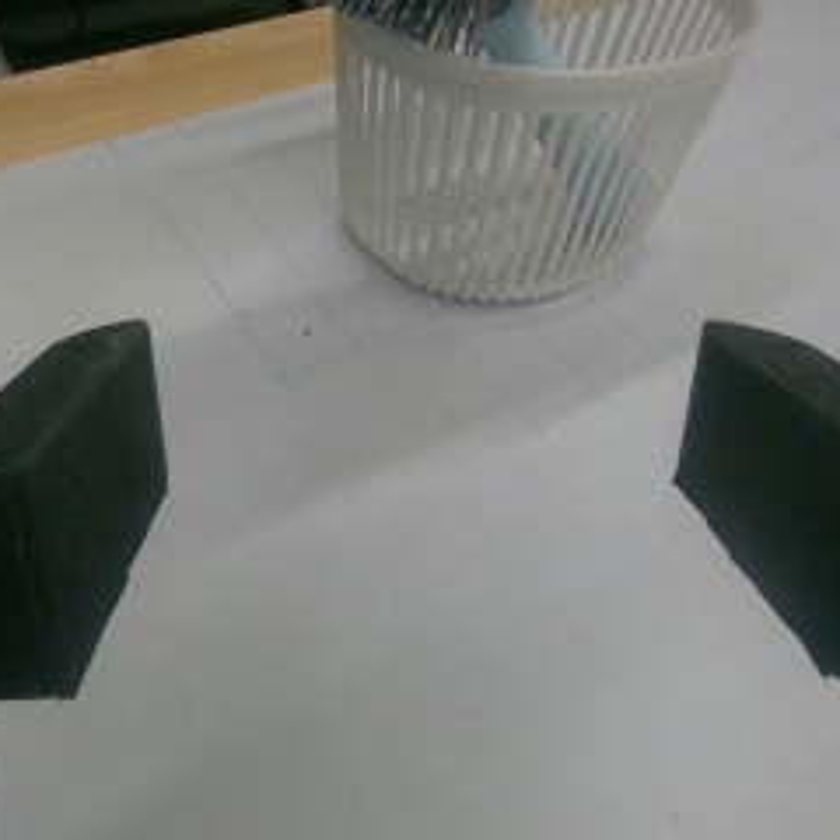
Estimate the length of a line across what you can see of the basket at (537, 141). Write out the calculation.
Physical size: about 11.8 cm
Edge pixels: (337, 152), (687, 152)
Size in pixels = 687 - 337 = 350 px
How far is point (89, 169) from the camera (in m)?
0.31
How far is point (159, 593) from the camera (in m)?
0.20
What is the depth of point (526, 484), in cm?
23.5
